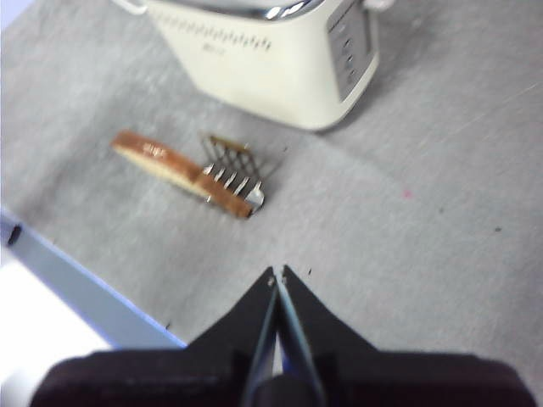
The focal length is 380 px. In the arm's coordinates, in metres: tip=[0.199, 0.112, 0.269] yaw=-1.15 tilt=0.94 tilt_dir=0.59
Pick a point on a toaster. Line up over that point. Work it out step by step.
Toaster: at (280, 51)
Spot straight below the gripper: (340, 386)
Offset right in the image ≈ -0.023 m
Offset up in the image ≈ 0.266 m
Image right, in the arm's axes = (cos(yaw), sin(yaw)) = (cos(-1.15), sin(-1.15)) = (0.408, -0.913)
Image up, in the arm's axes = (-sin(yaw), cos(yaw)) = (0.913, 0.408)
Move = offset right × image right + offset up × image up = -0.023 × (0.408, -0.913) + 0.266 × (0.913, 0.408) = (0.233, 0.130) m
Target = tip + move = (0.199, 0.112) + (0.233, 0.130) = (0.432, 0.242) m
Length of the move = √(0.233² + 0.130²) = 0.267 m
Already lined up (within 0.02 m)? 0.267 ≥ 0.02, so no
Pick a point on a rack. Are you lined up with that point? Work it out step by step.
Rack: at (236, 174)
Spot straight below the gripper: (340, 386)
Offset right in the image ≈ -0.108 m
Offset up in the image ≈ 0.238 m
Image right, in the arm's axes = (cos(yaw), sin(yaw)) = (cos(-1.15), sin(-1.15)) = (0.408, -0.913)
Image up, in the arm's axes = (-sin(yaw), cos(yaw)) = (0.913, 0.408)
Move = offset right × image right + offset up × image up = -0.108 × (0.408, -0.913) + 0.238 × (0.913, 0.408) = (0.173, 0.196) m
Target = tip + move = (0.199, 0.112) + (0.173, 0.196) = (0.372, 0.308) m
Length of the move = √(0.173² + 0.196²) = 0.261 m
Lined up (within 0.02 m)? 0.261 ≥ 0.02, so no
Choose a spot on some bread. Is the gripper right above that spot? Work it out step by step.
Bread: at (176, 170)
Spot straight below the gripper: (340, 386)
Offset right in the image ≈ -0.124 m
Offset up in the image ≈ 0.164 m
Image right, in the arm's axes = (cos(yaw), sin(yaw)) = (cos(-1.15), sin(-1.15)) = (0.408, -0.913)
Image up, in the arm's axes = (-sin(yaw), cos(yaw)) = (0.913, 0.408)
Move = offset right × image right + offset up × image up = -0.124 × (0.408, -0.913) + 0.164 × (0.913, 0.408) = (0.099, 0.180) m
Target = tip + move = (0.199, 0.112) + (0.099, 0.180) = (0.298, 0.292) m
Length of the move = √(0.099² + 0.180²) = 0.205 m
Lined up (within 0.02 m)? 0.205 ≥ 0.02, so no
